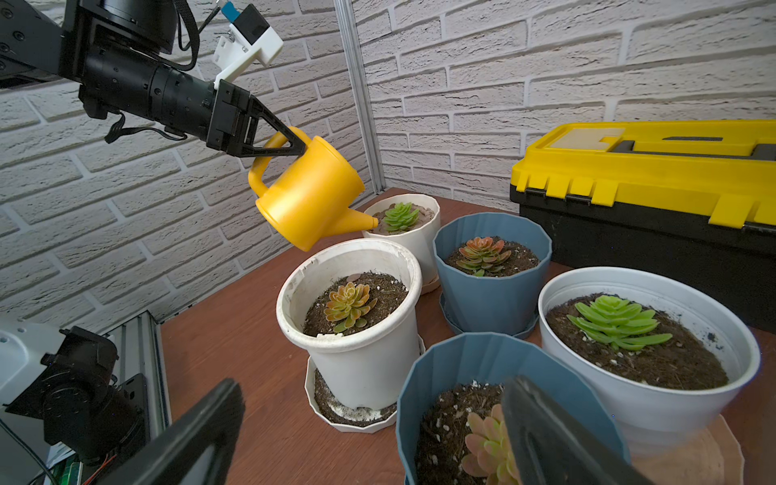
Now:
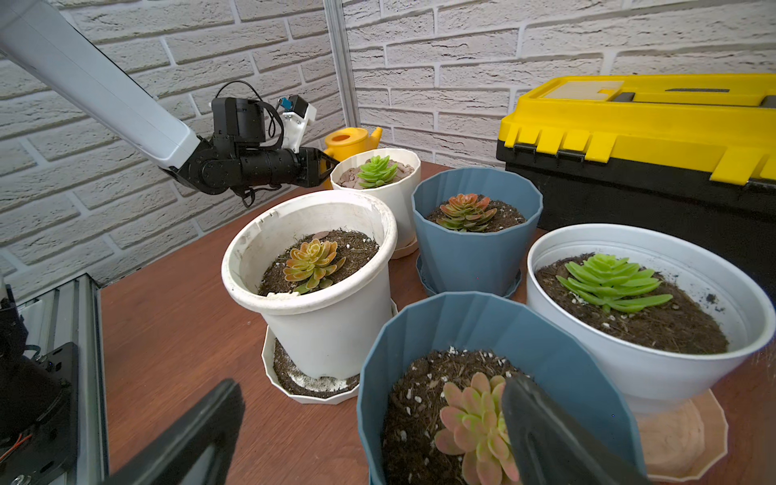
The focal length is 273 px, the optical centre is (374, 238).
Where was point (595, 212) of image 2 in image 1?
[609, 249]
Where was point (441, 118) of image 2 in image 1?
[457, 159]
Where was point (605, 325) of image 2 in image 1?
[613, 362]
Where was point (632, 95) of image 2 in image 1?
[632, 143]
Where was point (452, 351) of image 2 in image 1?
[475, 384]
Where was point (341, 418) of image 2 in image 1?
[378, 445]
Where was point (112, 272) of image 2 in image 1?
[167, 308]
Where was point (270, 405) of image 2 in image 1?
[314, 433]
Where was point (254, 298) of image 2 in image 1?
[306, 339]
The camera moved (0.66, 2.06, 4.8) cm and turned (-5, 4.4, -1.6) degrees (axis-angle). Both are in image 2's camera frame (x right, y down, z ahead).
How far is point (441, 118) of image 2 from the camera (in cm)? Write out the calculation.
In image 1: (457, 159)
Lens distortion: small, but non-square pixels can throw off triangulation
Estimated depth ≈ 66.8 cm
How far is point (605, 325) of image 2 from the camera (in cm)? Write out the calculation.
In image 1: (613, 362)
Lens distortion: small, but non-square pixels can throw off triangulation
Estimated depth ≈ 20.2 cm
